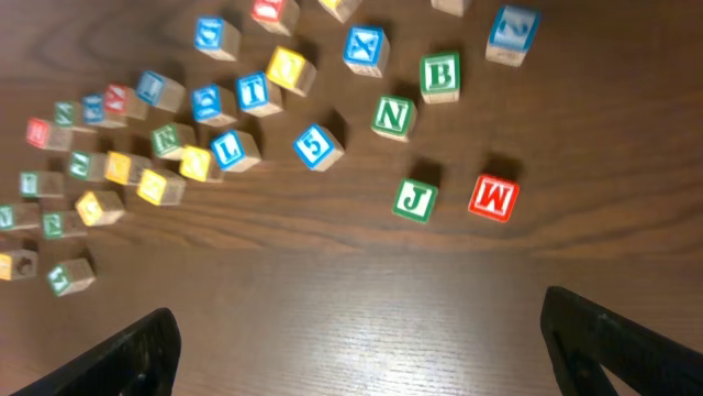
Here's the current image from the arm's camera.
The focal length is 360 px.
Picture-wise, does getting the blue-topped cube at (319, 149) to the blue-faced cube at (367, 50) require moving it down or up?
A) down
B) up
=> B) up
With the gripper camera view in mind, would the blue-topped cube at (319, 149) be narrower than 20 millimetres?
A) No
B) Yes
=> A) No
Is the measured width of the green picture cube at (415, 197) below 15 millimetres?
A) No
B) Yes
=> A) No
